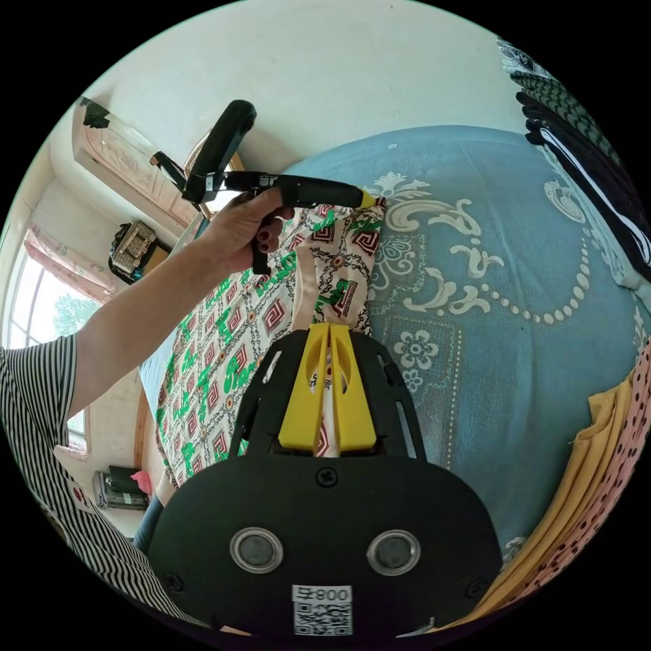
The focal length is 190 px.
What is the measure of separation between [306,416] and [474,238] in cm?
21.7

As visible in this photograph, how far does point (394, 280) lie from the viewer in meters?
0.178

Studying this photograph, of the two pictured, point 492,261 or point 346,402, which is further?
point 492,261

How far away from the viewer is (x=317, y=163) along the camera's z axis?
385 mm

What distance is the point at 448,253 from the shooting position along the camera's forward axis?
15.8 centimetres

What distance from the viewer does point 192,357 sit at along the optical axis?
1.096ft

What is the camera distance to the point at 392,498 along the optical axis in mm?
39

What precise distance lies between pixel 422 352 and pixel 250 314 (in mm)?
231

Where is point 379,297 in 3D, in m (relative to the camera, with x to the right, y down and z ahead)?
(0.050, -0.034, 0.180)

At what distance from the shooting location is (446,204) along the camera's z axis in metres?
0.173

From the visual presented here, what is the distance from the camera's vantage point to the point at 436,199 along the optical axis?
0.599 ft

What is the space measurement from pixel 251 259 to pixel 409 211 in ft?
0.660

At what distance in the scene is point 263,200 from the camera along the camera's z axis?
0.507 ft

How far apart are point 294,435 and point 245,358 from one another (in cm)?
20.6

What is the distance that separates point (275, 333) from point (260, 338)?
0.096 ft

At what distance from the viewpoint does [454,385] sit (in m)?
0.120

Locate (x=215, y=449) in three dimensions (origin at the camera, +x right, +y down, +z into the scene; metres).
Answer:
(-0.162, 0.169, 0.215)

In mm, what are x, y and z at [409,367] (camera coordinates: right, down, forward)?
(64, 28, 143)

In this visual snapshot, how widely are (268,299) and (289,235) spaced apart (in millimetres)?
121

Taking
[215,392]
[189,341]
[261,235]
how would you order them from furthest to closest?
[189,341] → [215,392] → [261,235]

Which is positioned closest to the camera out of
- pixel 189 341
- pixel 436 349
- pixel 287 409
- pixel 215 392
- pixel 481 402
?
pixel 287 409

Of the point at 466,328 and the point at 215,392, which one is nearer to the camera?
the point at 466,328

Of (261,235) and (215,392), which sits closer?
(261,235)
